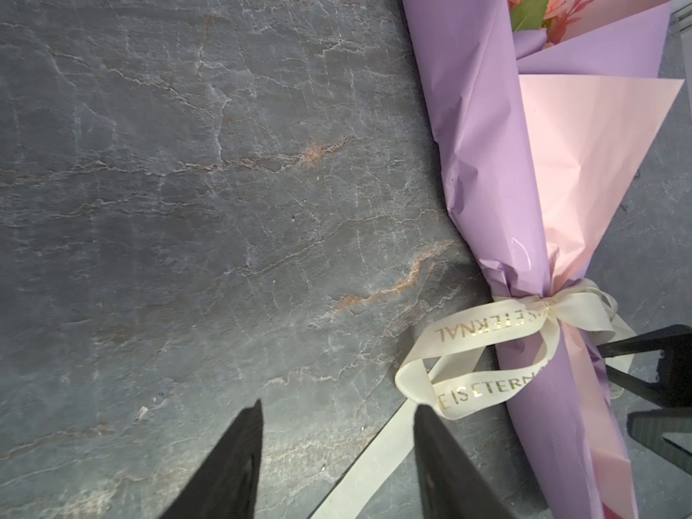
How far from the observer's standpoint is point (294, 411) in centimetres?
19.6

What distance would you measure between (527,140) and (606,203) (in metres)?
0.100

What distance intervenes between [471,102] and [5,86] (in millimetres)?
264

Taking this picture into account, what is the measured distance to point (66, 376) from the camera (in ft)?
0.479

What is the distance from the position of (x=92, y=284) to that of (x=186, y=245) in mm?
47

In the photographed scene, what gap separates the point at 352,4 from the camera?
24.1 centimetres

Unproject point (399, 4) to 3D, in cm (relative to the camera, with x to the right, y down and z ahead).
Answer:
(4.5, -20.4, 26.3)

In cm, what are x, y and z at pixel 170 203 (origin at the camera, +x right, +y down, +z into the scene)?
(-10.0, -3.0, 17.2)

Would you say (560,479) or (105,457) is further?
(560,479)

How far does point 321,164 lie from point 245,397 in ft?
0.489

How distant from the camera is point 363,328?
0.223 metres

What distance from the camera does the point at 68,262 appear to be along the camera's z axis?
14.9 centimetres

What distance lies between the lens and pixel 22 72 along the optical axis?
0.145 m

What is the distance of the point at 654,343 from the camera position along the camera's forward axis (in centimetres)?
26.0

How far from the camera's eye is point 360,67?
0.239 metres

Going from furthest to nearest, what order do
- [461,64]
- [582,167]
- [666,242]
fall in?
1. [666,242]
2. [582,167]
3. [461,64]

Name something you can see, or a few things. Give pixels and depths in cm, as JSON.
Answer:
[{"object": "pink sheet", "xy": [587, 135], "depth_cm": 24.2}, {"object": "lilac paper", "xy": [476, 120], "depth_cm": 21.8}]
